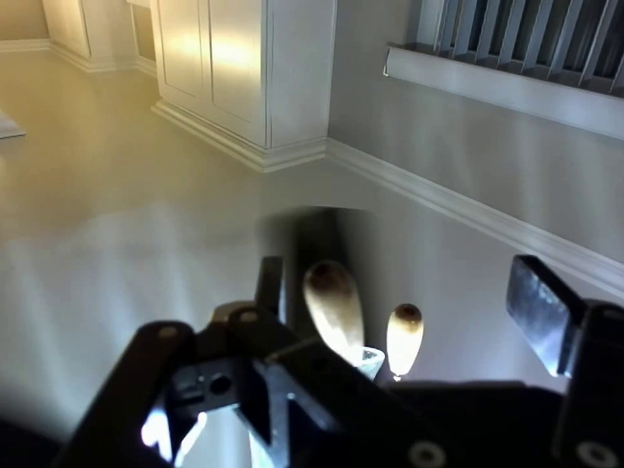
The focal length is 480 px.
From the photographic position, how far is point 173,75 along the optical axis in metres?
2.00

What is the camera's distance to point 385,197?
1.52 meters

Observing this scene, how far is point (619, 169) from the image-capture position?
1128 millimetres

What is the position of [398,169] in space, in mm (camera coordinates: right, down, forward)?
(291, -215, 1601)

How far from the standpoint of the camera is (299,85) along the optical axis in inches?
64.54

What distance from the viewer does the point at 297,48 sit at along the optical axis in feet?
5.17

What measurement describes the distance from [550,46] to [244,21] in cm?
91.8

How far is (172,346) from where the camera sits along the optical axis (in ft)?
0.35

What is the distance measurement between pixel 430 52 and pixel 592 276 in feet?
2.56

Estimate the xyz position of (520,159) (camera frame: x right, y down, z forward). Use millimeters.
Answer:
(565, -202, 1294)

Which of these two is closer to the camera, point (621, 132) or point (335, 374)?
point (335, 374)

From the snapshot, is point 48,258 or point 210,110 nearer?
point 48,258

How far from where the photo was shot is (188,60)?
6.158 ft

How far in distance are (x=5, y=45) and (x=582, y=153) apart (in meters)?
3.33

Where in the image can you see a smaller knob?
(404, 338)

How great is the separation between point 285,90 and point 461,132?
0.60 metres

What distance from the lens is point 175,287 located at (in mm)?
1050

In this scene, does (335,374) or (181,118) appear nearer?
(335,374)
